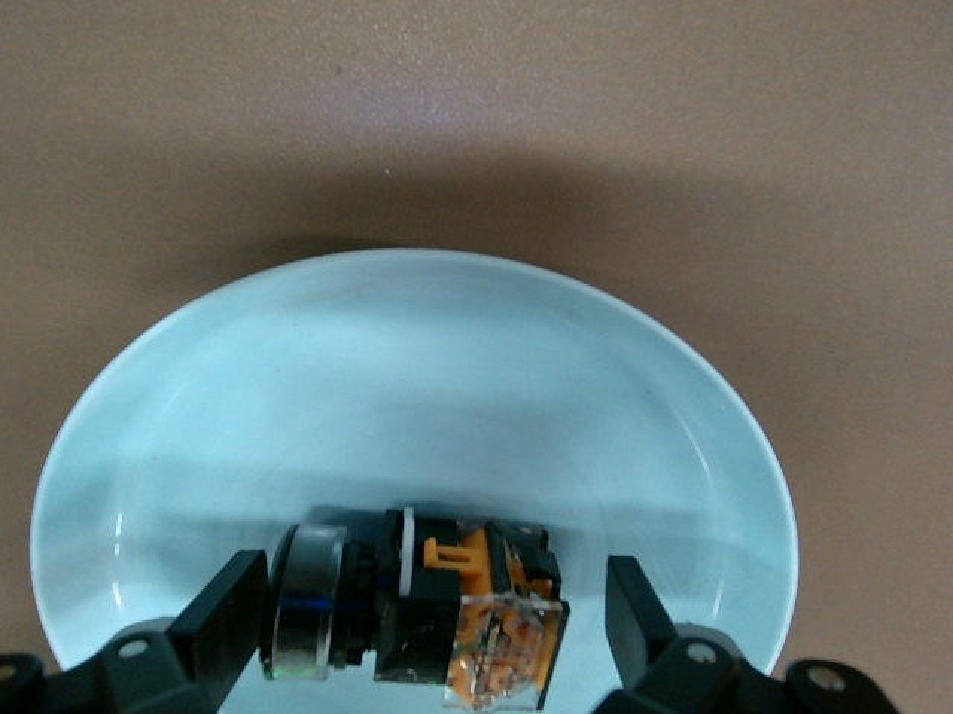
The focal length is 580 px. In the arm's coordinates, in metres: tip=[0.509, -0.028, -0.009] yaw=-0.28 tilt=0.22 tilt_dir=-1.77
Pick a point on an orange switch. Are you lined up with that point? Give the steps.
Orange switch: at (448, 603)
Going straight down, the gripper lands at: (442, 569)
Offset right in the picture ~ 0.004 m
Offset up in the picture ~ 0.020 m (as if seen from straight overhead; perspective puts the point's pixel below the landing spot)
Picture right, in the arm's axes = (cos(yaw), sin(yaw)) = (cos(-0.28), sin(-0.28)) = (0.961, -0.276)
Picture up, in the arm's axes = (-sin(yaw), cos(yaw)) = (0.276, 0.961)
Move = offset right * picture right + offset up * picture up = 0.004 * (0.961, -0.276) + 0.020 * (0.276, 0.961) = (0.009, 0.018) m
New position = tip + move = (0.509, -0.028) + (0.009, 0.018) = (0.518, -0.010) m
Length of the move = sqrt(0.009**2 + 0.018**2) = 0.02012 m
Lined up (within 0.02 m)? 0.02012 >= 0.02, so no
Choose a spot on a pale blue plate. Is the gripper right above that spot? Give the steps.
Pale blue plate: at (419, 374)
Going straight down, the gripper lands at: (442, 569)
Offset right in the picture ~ -0.003 m
Offset up in the picture ~ 0.062 m
Picture right, in the arm's axes = (cos(yaw), sin(yaw)) = (cos(-0.28), sin(-0.28)) = (0.961, -0.276)
Picture up, in the arm's axes = (-sin(yaw), cos(yaw)) = (0.276, 0.961)
Move = offset right * picture right + offset up * picture up = -0.003 * (0.961, -0.276) + 0.062 * (0.276, 0.961) = (0.014, 0.060) m
New position = tip + move = (0.509, -0.028) + (0.014, 0.060) = (0.523, 0.032) m
Length of the move = sqrt(0.014**2 + 0.060**2) = 0.062 m
Lined up (within 0.02 m)? 0.062 >= 0.02, so no
